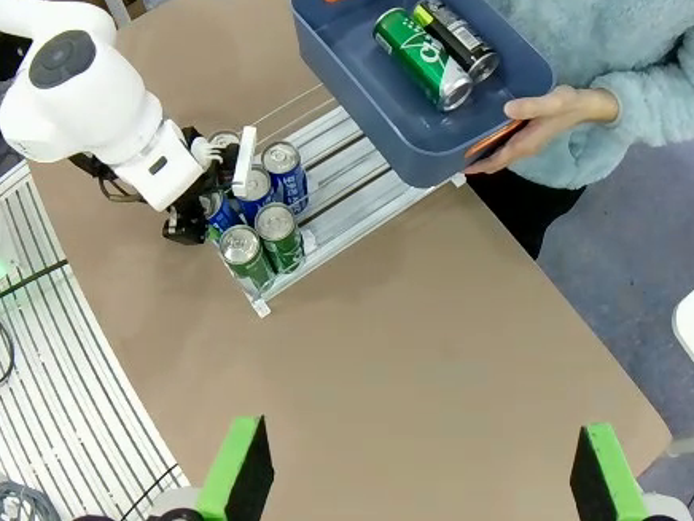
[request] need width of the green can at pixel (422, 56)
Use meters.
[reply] 0.052 m
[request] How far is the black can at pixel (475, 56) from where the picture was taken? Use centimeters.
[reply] 63.4 cm
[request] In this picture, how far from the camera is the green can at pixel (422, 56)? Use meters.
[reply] 0.641 m
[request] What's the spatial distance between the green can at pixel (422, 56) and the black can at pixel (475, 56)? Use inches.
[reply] 2.4 in
